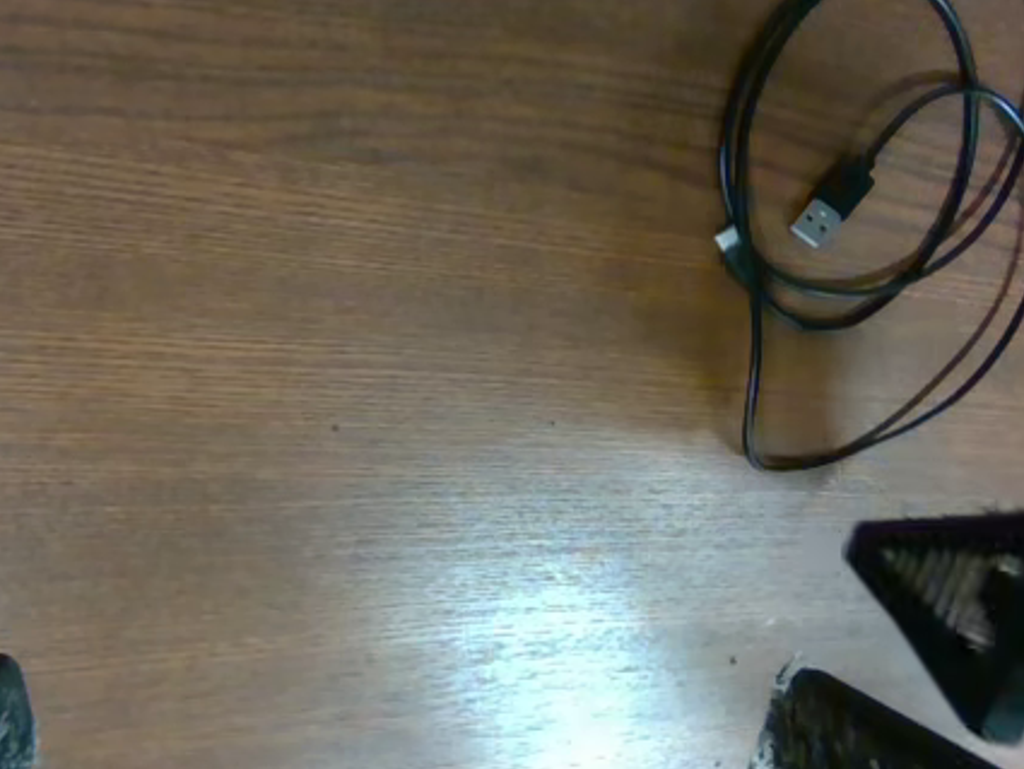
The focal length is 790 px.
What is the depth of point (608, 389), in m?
0.284
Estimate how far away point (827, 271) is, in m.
0.297
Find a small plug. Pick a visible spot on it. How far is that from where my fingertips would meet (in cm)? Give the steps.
Where the fingertips would meet: at (410, 705), depth ≈ 9.5 cm
Small plug: at (846, 184), depth ≈ 27.9 cm
Forward = object depth − fingertip depth = 27.9 − 9.5 = 18.4 cm
Right of the fingertips ≈ 15.5 cm
Down from the fingertips ≈ -12.1 cm
Distance = √(forward² + right² + down²) = √(18.4² + 15.5² + (-12.1)²) = 26.9 cm
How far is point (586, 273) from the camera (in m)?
0.267
